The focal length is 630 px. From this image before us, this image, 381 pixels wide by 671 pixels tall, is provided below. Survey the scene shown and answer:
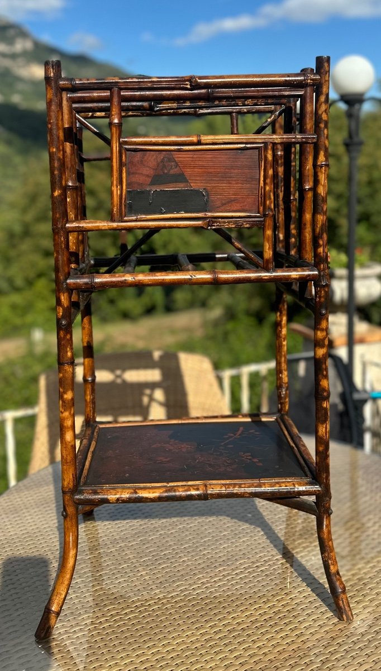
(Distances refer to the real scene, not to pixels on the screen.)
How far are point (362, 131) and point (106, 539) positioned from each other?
13.6 metres

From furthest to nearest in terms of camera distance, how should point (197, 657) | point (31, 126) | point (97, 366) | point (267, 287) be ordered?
1. point (31, 126)
2. point (267, 287)
3. point (97, 366)
4. point (197, 657)

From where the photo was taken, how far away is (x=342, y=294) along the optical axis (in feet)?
14.8

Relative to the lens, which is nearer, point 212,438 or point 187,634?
point 187,634

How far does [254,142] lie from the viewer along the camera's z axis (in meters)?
1.14

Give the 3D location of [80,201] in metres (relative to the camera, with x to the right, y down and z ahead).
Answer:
(-0.25, -0.31, 1.45)

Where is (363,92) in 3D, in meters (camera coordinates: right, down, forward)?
(0.91, -1.27, 3.29)

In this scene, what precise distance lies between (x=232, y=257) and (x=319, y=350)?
0.42m

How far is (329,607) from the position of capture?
4.34 feet

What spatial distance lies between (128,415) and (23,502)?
77cm

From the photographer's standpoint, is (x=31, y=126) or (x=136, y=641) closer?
(x=136, y=641)

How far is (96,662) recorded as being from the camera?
1155mm

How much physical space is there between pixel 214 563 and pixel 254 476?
0.35m

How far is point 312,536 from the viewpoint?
1.64 meters

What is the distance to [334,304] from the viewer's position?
4656 millimetres

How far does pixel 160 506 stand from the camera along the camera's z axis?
1854 mm

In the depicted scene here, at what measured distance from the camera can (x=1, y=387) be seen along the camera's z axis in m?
10.1

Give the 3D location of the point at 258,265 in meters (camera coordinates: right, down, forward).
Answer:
(0.13, -0.14, 1.22)

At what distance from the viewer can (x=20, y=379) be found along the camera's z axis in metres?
10.5

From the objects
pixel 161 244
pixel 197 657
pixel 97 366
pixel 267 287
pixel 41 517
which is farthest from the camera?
pixel 267 287

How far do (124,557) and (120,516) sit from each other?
0.24 meters

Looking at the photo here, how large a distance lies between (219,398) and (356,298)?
2.55 metres

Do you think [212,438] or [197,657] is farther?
[212,438]
